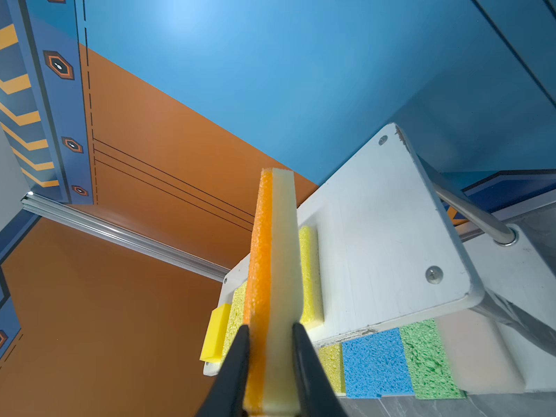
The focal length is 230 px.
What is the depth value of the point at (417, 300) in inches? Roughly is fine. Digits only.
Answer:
7
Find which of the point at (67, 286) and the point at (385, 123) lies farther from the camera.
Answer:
point at (67, 286)
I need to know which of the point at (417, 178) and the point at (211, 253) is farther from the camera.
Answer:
point at (211, 253)
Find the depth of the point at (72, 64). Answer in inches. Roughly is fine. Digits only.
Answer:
14
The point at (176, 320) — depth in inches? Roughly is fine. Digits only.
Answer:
32
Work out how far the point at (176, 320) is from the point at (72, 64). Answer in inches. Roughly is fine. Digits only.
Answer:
29
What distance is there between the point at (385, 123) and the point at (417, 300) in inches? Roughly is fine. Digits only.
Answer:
11
